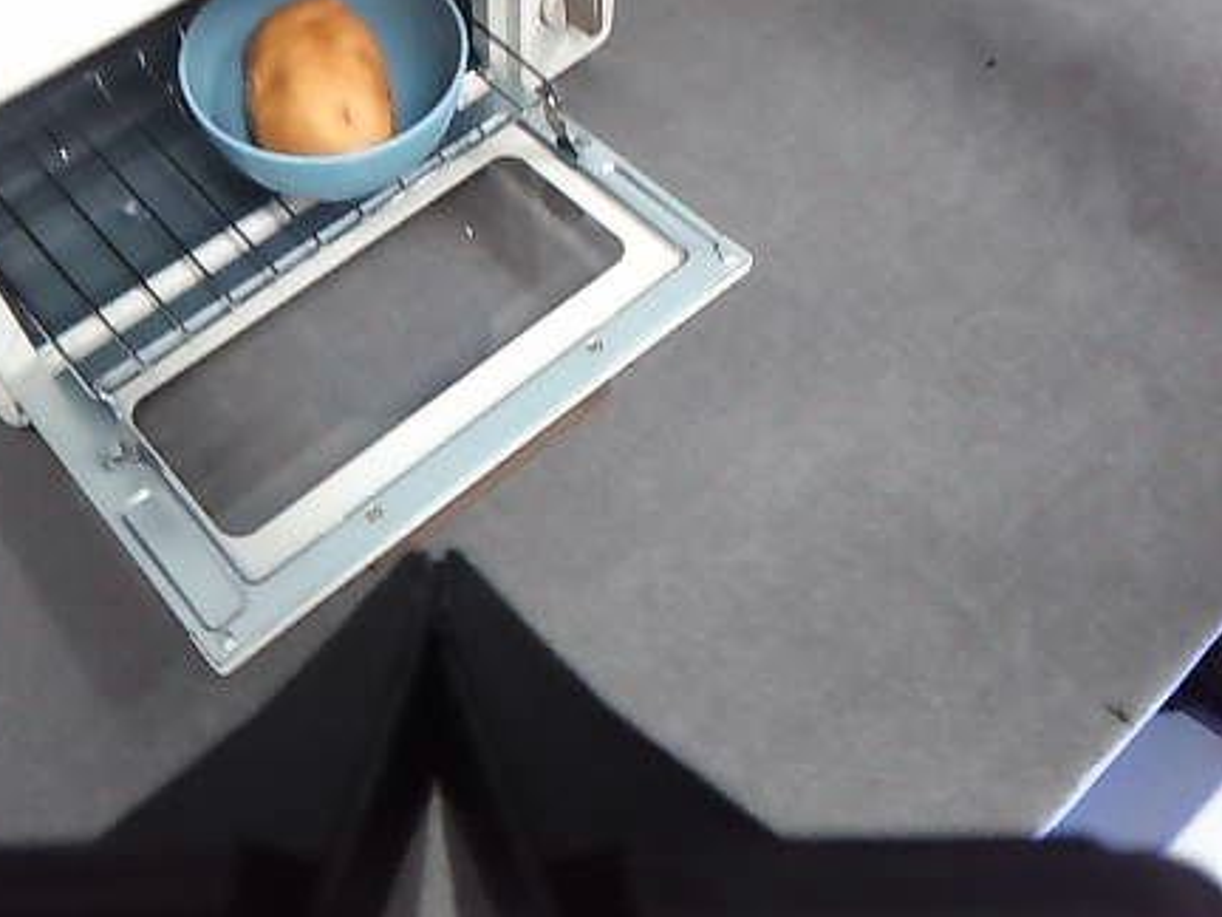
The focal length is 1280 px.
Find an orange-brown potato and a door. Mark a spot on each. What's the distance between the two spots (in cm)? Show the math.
Orange-brown potato: pixel (318, 77), depth ~ 55.3 cm
Door: pixel (637, 222), depth ~ 59.1 cm
Offset in the image plane ~ 15.6 cm
Depth offset = 59.1 - 55.3 = 3.8 cm
Distance = sqrt(offset in the image plane**2 + depth offset**2) = sqrt(15.6**2 + 3.8**2) = 16.1 cm
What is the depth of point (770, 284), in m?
0.616
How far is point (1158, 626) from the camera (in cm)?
51.7
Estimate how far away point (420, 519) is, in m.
0.511
